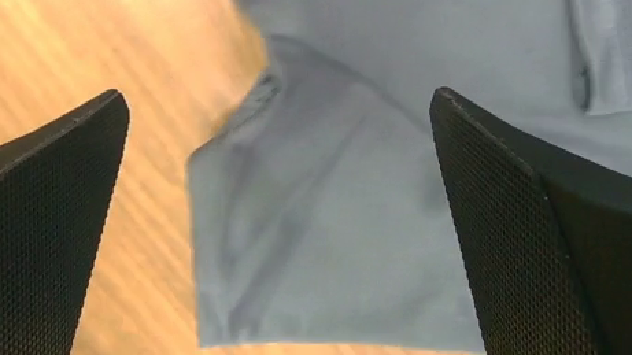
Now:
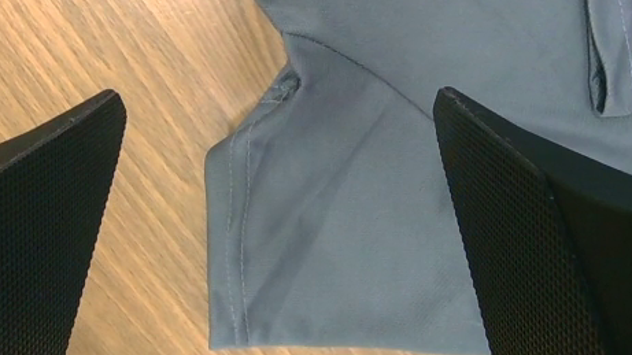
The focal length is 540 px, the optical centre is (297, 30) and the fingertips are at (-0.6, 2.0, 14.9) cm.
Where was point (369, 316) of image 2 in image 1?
[357, 313]
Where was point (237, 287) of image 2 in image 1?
[225, 287]
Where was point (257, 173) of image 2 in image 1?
[240, 176]
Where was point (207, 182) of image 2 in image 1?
[192, 185]
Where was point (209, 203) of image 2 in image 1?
[194, 206]
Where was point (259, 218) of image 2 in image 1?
[244, 220]
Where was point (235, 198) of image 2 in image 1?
[219, 201]
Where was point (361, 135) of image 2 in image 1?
[343, 136]
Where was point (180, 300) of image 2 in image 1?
[170, 298]
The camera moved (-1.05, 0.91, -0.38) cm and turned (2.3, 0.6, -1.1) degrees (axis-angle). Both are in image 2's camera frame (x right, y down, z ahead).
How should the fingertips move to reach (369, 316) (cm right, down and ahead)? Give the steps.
Match in image 1: (357, 313)
Lens distortion: small
Corrected for the turn = (357, 313) rotated by (-2.3, -0.6, 1.1) degrees = (347, 342)
Shift in y = 342 − 316 = 26 px
Pixels from centre = 342 − 30 = 312 px
Depth = (focal length × move down − pixels from centre × move ahead) ÷ shift = (540 × 0.91 − 312 × (-0.38)) ÷ 26 = (491.4 − (-118.56)) ÷ 26 = 609.96 ÷ 26 = 23.5 cm
Right of the camera ≈ 3.2 cm
Down from the camera ≈ 12.6 cm
From the fingertips = (right, down, depth) − fingertips = (3.2, 12.6, 23.5) − (-0.6, 2.0, 14.9) = (3.8, 10.6, 8.6) cm
Would closing now pinch that exact spot? no
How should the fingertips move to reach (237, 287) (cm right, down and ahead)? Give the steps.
Match in image 1: (225, 287)
Lens distortion: small
Corrected for the turn = (225, 287) rotated by (-2.3, -0.6, 1.1) degrees = (212, 313)
Shift in y = 313 − 287 = 26 px
Pixels from centre = 313 − 30 = 283 px
Depth = (focal length × move down − pixels from centre × move ahead) ÷ shift = (540 × 0.91 − 283 × (-0.38)) ÷ 26 = (491.4 − (-107.54)) ÷ 26 = 598.94 ÷ 26 = 23.0 cm
Right of the camera = (x − centre x) × depth ÷ focal length = (237 − 297) × 23.0 ÷ 540 = -2.6 cm
Down from the camera = (y − centre y) × depth ÷ focal length = (287 − 30) × 23.0 ÷ 540 = 10.9 cm
From the fingertips = (right, down, depth) − fingertips = (-2.6, 10.9, 23.0) − (-0.6, 2.0, 14.9) = (-2.0, 8.9, 8.1) cm
Would closing now pinch that exact spot? no
